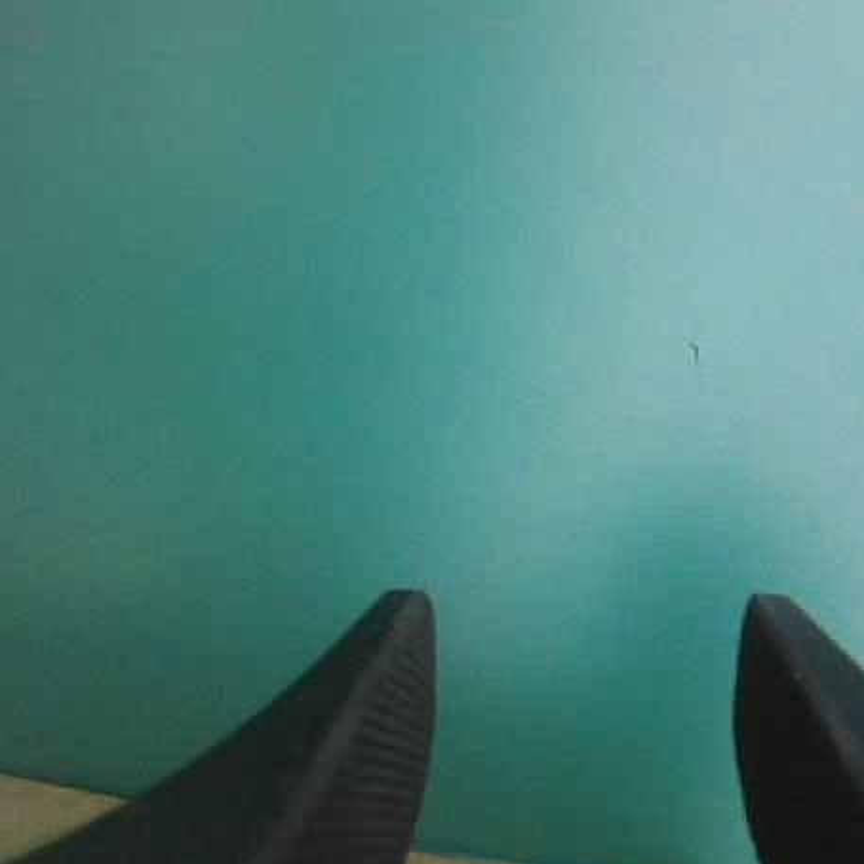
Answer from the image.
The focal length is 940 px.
To center on the teal-green cover near (x=731, y=286), the arm must translate right.
The up/down offset of the teal-green cover near (x=731, y=286) from the tool axis, in the gripper frame, is 0.009 metres up.
